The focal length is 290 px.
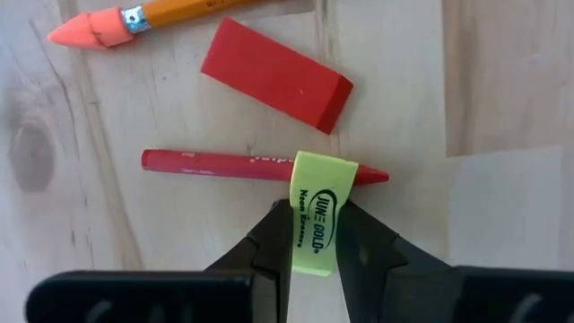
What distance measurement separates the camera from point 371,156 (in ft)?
0.347

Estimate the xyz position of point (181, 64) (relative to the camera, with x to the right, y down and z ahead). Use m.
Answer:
(-0.038, -0.035, 0.102)

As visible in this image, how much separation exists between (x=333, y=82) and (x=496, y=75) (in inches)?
2.31

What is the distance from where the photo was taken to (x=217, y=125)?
0.105 m

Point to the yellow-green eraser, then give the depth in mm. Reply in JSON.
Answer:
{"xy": [316, 213], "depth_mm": 96}

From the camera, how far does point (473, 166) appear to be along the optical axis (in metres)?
0.106

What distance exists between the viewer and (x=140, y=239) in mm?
112

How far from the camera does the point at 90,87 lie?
4.07 inches

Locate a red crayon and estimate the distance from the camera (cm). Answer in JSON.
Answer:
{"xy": [215, 165], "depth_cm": 10.2}

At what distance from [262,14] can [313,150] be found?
0.050 metres

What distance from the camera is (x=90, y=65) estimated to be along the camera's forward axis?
0.102 metres

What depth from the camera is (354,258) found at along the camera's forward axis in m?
0.083

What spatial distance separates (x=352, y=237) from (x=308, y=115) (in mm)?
42

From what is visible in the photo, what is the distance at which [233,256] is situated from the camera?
65 mm

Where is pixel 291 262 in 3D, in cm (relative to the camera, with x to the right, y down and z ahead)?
(0.1, 3.3, 9.8)

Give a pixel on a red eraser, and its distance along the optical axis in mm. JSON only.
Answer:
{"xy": [275, 74], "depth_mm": 97}
